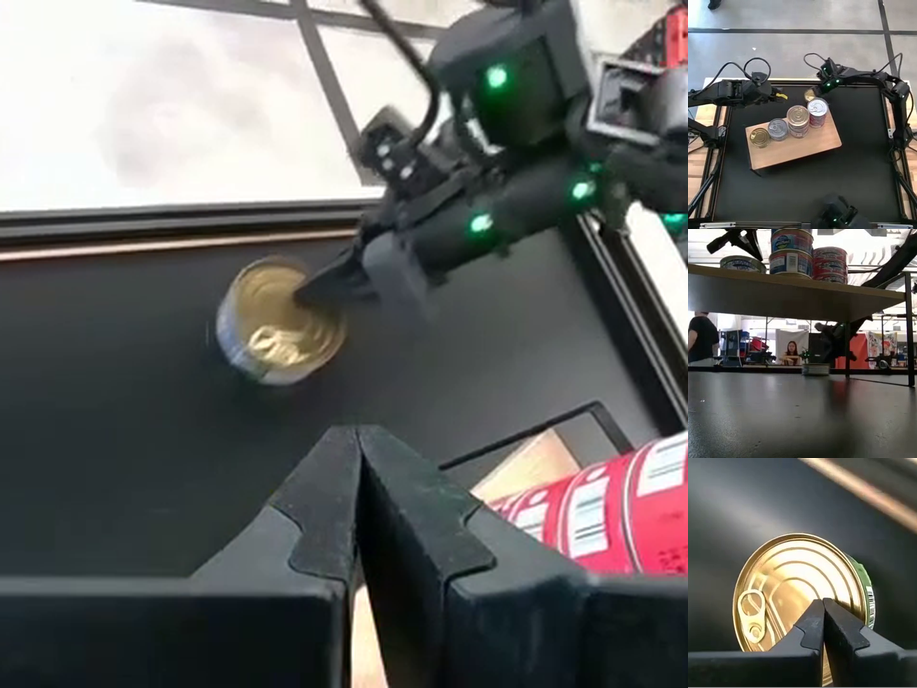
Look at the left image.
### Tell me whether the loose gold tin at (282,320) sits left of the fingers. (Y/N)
Y

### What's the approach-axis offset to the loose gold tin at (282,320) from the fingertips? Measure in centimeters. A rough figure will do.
33 cm

